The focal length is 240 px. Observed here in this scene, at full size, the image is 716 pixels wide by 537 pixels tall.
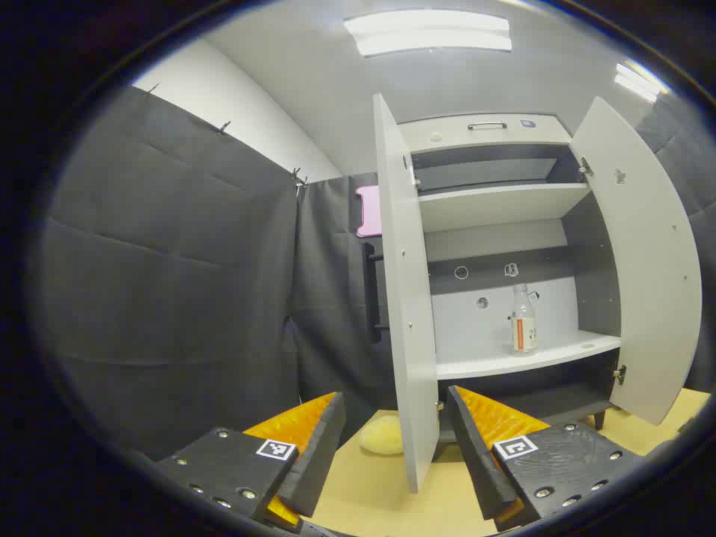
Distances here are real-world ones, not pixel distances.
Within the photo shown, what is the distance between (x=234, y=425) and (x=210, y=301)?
1.735 feet

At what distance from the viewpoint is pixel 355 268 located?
1.065m

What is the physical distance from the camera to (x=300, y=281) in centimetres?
111.6

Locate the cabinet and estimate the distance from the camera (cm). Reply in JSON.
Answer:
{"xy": [488, 134], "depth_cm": 46.3}

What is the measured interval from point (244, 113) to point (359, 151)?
1633mm

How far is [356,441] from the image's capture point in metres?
0.594

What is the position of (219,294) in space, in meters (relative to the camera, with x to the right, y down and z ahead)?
(-0.520, 0.107, 0.779)

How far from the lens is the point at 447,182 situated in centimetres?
71.1

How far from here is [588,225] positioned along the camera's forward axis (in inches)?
16.11

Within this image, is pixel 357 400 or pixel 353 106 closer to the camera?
pixel 357 400

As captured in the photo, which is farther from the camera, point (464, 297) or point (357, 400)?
point (357, 400)

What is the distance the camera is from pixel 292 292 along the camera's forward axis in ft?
3.690

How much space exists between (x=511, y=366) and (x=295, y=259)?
40.94 inches

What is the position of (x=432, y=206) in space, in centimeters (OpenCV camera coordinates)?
(18.5, -17.9, 56.6)

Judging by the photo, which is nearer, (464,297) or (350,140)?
(464,297)

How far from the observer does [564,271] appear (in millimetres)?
567

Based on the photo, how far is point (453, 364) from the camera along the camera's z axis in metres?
0.503

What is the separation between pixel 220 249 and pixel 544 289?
1171mm
